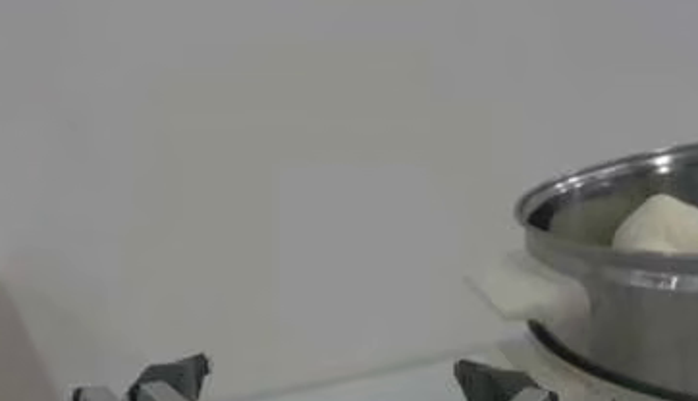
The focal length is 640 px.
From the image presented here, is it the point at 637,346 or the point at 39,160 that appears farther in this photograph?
the point at 39,160

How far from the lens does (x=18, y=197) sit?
25.89 inches

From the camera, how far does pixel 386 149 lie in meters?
0.676

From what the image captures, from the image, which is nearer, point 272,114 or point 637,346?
point 637,346

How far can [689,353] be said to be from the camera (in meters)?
0.301

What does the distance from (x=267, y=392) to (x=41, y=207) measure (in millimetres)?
319

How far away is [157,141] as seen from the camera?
659 millimetres

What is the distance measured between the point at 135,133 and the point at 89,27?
0.384ft

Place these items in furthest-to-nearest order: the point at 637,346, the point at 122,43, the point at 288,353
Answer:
the point at 288,353, the point at 122,43, the point at 637,346

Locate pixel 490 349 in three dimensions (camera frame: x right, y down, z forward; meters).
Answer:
(0.155, 0.165, 0.706)

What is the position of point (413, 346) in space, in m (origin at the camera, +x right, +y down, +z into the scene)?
(0.071, 0.162, 0.709)

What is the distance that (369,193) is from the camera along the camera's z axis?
2.236ft

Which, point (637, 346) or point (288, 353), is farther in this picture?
point (288, 353)

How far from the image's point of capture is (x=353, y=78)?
66.3 centimetres

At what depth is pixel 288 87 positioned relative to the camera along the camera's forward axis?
661mm

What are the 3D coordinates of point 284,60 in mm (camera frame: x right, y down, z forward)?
(-68, -144, 657)

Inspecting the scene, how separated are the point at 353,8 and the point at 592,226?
325 millimetres

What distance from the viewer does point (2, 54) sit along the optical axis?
63.8 cm

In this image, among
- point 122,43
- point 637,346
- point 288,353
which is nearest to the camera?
point 637,346

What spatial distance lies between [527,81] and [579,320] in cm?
38.4

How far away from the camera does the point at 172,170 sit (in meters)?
0.665

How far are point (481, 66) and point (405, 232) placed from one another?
0.190 m

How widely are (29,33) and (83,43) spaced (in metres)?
0.057
